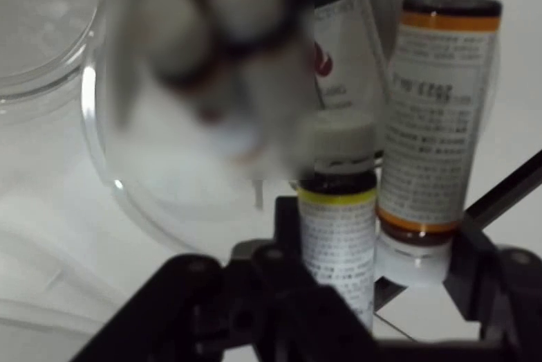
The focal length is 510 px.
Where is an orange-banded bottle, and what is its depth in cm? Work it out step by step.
Location: (441, 163)
Edge pixels: (384, 130), (474, 147)
Size in the image = sqrt((474 - 384)**2 + (147 - 130)**2) = 92 px
Actual size ~ 2.6 cm
Distance = focal length * actual size / size in the image = 510 * 2.6 / 92 = 14.4 cm
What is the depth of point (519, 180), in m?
0.268
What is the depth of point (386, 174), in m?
0.153
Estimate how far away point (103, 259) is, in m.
0.250
